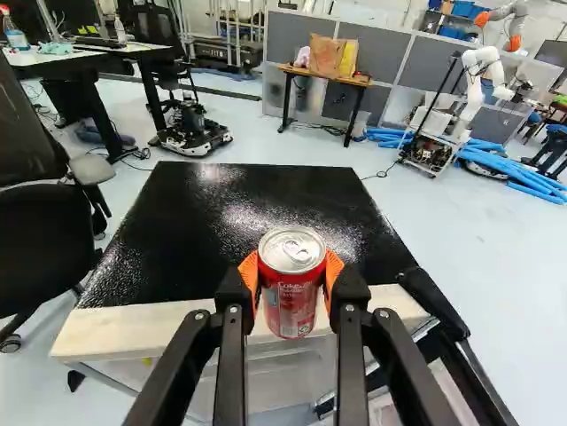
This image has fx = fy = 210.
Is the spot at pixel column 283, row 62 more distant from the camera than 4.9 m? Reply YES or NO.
NO
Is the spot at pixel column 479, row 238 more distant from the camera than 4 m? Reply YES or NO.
NO
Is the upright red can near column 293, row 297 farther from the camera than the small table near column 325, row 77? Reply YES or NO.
NO
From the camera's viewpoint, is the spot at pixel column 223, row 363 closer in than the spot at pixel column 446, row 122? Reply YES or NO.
YES
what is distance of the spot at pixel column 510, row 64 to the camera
about 2.36 m
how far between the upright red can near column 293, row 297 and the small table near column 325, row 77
about 2.63 m
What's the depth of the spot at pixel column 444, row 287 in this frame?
about 1.32 m
